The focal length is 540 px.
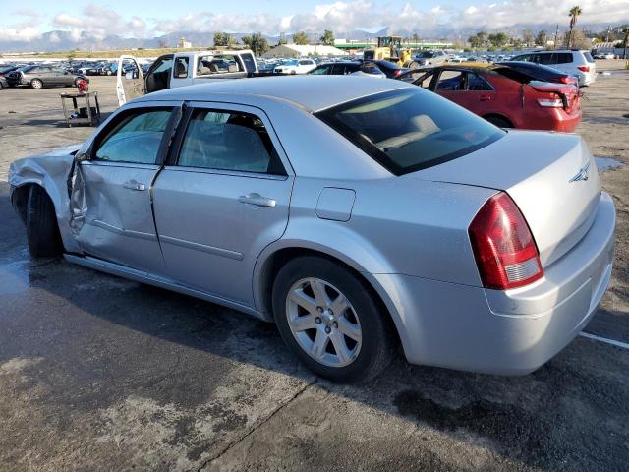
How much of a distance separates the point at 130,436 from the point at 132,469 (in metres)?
0.24

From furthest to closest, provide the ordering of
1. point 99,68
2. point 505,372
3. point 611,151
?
point 99,68 → point 611,151 → point 505,372

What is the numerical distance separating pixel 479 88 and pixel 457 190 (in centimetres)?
736

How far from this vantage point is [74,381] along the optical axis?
3.10 metres

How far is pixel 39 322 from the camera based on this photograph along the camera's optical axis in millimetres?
3834

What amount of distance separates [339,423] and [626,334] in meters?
1.92

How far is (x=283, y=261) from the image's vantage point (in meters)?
2.96

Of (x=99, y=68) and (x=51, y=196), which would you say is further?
(x=99, y=68)

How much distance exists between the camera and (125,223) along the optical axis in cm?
375

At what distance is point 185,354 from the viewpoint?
332 cm

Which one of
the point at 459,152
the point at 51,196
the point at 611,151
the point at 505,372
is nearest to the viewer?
the point at 505,372

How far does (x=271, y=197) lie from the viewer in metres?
2.85

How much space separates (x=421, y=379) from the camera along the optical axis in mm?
2949

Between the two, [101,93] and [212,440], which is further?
[101,93]

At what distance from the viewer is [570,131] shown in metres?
8.59

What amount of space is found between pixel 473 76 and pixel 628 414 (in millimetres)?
7626

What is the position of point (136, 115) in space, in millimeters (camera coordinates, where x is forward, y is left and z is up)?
(3879, 1280, 864)

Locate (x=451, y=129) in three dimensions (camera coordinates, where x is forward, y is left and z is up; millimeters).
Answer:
(3230, -819, 637)

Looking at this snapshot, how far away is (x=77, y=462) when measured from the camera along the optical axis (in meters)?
2.47

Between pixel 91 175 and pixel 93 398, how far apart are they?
5.70ft

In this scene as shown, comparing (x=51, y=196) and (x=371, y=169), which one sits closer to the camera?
(x=371, y=169)

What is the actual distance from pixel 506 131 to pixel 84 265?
3446mm

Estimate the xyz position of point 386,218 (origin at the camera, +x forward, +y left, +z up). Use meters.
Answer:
(2.45, -0.33, 0.08)
